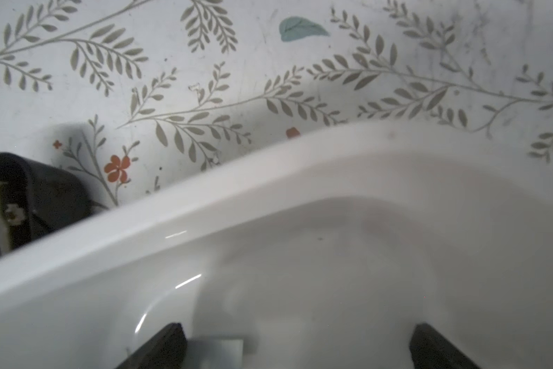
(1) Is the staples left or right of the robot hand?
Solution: Confirmed: left.
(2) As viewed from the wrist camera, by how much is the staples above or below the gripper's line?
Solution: Should be 13 mm down.
